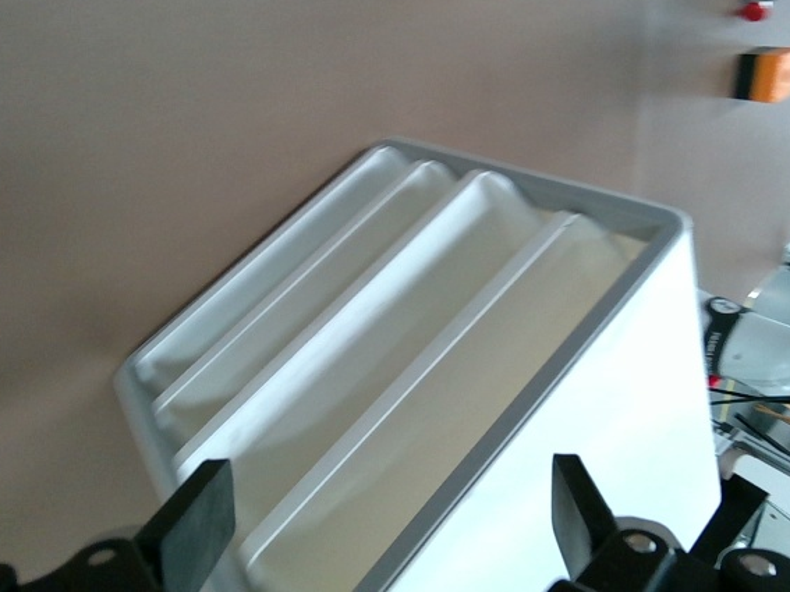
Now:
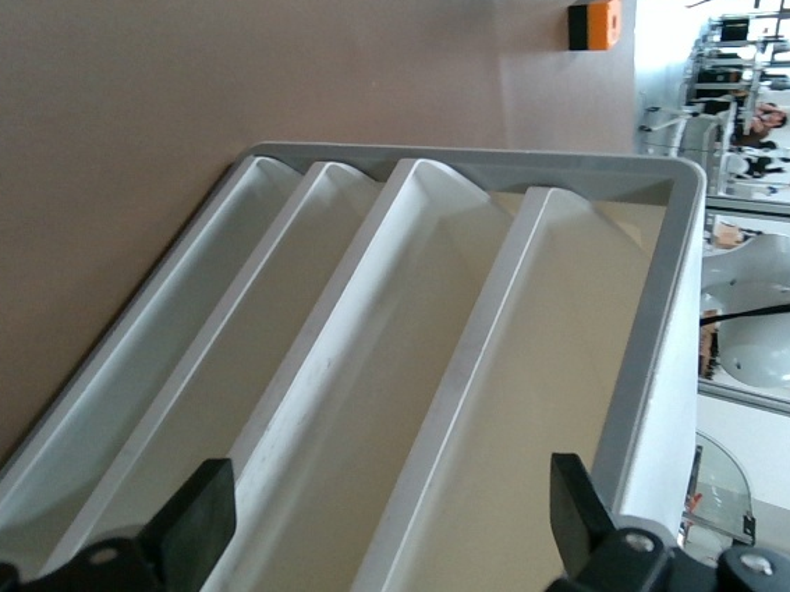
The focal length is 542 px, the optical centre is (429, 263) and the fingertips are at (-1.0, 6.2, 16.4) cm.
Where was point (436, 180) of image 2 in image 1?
[497, 191]
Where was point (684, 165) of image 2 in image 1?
[674, 215]
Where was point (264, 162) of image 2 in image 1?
[386, 152]
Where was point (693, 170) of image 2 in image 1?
[682, 220]
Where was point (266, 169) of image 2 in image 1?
[386, 158]
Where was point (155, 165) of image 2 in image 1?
[307, 140]
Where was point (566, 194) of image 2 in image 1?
[587, 220]
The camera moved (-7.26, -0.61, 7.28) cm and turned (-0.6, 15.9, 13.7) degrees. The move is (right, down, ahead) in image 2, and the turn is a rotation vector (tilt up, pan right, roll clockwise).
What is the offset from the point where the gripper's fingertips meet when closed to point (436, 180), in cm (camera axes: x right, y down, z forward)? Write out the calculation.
Match in image 1: (497, 191)
Lens distortion: small
Without the rotation = (497, 191) rotated by (0.6, -15.9, -13.7) degrees = (327, 189)
Disparity in x = 327 - 436 = -109 px
Pixels from centre = 327 - 429 = -102 px
Depth = (focal length * move right - pixels from centre * move ahead) / disparity = (542 * (-7.26) - (-102) * 7.28) / (-109) = (-3934.92 - (-742.56)) / (-109) = -3192.36 / (-109) = 29.3 cm
Right of the camera = (x - centre x) * depth / focal length = (436 - 429) * 29.3 / 542 = 0.4 cm
Down from the camera = (y - centre y) * depth / focal length = (180 - 263) * 29.3 / 542 = -4.5 cm
Offset = (right, down, depth) - fingertips = (0.4, -4.5, 29.3) - (-1.0, 6.2, 16.4) = (1.4, -10.7, 12.9) cm
Between the fingers? no
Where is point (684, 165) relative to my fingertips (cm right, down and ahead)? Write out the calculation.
Match in image 1: (674, 215)
Lens distortion: small
Without the rotation = (674, 215) rotated by (0.6, -15.9, -13.7) degrees = (494, 178)
Disparity in x = 494 - 684 = -190 px
Pixels from centre = 494 - 429 = 65 px
Depth = (focal length * move right - pixels from centre * move ahead) / disparity = (542 * (-7.26) - 65 * 7.28) / (-190) = (-3934.92 - 473.2) / (-190) = -4408.12 / (-190) = 23.2 cm
Right of the camera = (x - centre x) * depth / focal length = (684 - 429) * 23.2 / 542 = 10.9 cm
Down from the camera = (y - centre y) * depth / focal length = (165 - 263) * 23.2 / 542 = -4.2 cm
Offset = (right, down, depth) - fingertips = (10.9, -4.2, 23.2) - (-1.0, 6.2, 16.4) = (11.9, -10.4, 6.8) cm
Between the fingers? no
